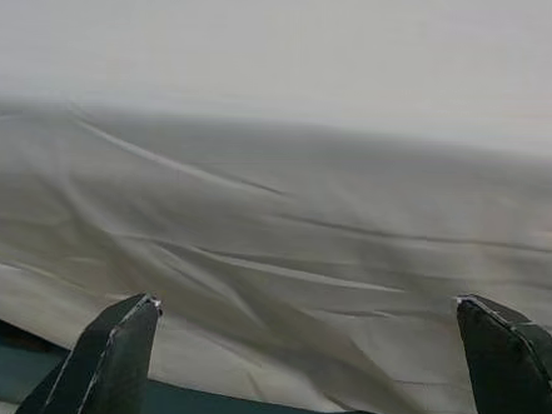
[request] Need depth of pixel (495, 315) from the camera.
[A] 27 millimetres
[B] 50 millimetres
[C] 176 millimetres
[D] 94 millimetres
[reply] [D] 94 millimetres
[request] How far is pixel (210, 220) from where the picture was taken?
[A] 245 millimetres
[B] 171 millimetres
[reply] [A] 245 millimetres
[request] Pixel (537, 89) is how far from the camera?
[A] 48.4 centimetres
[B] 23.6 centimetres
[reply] [B] 23.6 centimetres
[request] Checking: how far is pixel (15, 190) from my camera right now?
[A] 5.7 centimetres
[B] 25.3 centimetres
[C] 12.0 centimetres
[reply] [B] 25.3 centimetres
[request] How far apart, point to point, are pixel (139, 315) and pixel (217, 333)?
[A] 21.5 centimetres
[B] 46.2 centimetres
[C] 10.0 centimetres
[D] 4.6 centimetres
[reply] [A] 21.5 centimetres
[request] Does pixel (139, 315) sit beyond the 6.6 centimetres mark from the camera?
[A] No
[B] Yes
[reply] [B] Yes
